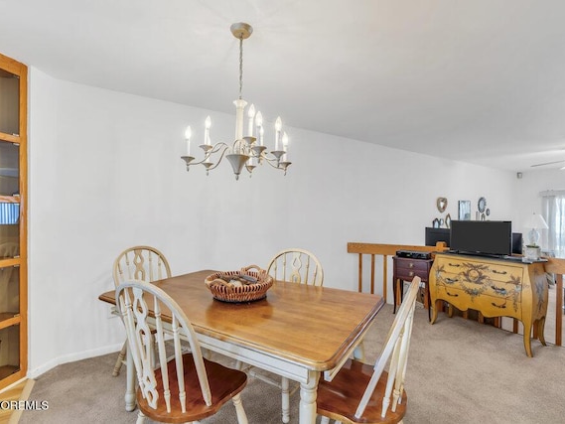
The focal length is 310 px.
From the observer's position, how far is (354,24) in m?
1.66

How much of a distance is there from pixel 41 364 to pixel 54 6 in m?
2.36

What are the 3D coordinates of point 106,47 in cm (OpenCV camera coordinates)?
(-110, -103, 188)

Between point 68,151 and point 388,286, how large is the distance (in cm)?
424

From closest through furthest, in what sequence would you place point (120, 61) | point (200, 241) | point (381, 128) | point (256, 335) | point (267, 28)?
point (256, 335) → point (267, 28) → point (120, 61) → point (200, 241) → point (381, 128)

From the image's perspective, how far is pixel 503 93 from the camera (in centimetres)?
266

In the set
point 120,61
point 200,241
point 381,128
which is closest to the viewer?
point 120,61

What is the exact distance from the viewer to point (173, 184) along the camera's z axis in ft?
9.40

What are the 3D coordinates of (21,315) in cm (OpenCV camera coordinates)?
(-185, 73, 211)

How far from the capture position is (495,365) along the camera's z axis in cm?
252

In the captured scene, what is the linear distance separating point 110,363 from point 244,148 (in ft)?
6.72

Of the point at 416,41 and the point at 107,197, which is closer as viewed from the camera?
the point at 416,41

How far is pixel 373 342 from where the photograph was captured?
2.93m

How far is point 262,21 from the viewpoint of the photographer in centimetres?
163

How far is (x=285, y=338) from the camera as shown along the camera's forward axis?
1.24m

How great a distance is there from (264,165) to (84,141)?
1.76m

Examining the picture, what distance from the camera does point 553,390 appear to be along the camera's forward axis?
218cm

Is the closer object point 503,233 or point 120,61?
point 120,61

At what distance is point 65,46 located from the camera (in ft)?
6.10

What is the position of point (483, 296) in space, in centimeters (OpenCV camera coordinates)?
(186, 79, 298)

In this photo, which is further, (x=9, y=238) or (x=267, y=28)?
(x=9, y=238)

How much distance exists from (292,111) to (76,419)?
114 inches

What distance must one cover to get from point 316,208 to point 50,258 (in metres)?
2.81
